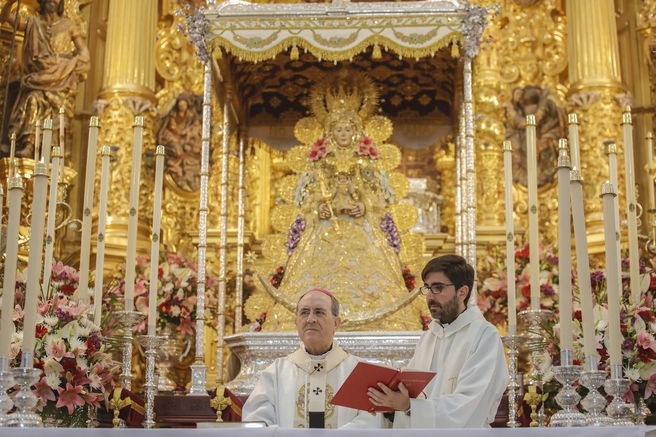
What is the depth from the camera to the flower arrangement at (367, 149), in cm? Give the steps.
Edge pixels: (362, 136), (379, 158)
True size parallel to the image plane ≈ 22.5 cm
Apparent size = √((379 − 362)² + (158 − 136)²) = 28 px
Focal length ≈ 920 px
Distance from the camera = focal length × true size ÷ apparent size = 920 × 22.5 ÷ 28 = 739.3 cm
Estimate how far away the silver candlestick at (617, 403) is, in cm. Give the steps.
Edge pixels: (616, 364), (621, 426)
True size parallel to the image plane ≈ 23.0 cm
Apparent size = √((621 − 616)² + (426 − 364)²) = 62 px
Distance from the camera = focal length × true size ÷ apparent size = 920 × 23.0 ÷ 62 = 341.3 cm
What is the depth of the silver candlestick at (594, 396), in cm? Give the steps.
Edge pixels: (590, 355), (598, 426)
True size parallel to the image plane ≈ 26.2 cm
Apparent size = √((598 − 590)² + (426 − 355)²) = 71 px
Distance from the camera = focal length × true size ÷ apparent size = 920 × 26.2 ÷ 71 = 339.5 cm
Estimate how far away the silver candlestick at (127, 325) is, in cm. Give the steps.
Edge pixels: (136, 311), (121, 387)
True size parallel to the image plane ≈ 38.0 cm
Apparent size = √((136 − 121)² + (387 − 311)²) = 77 px
Distance from the camera = focal length × true size ÷ apparent size = 920 × 38.0 ÷ 77 = 454.0 cm
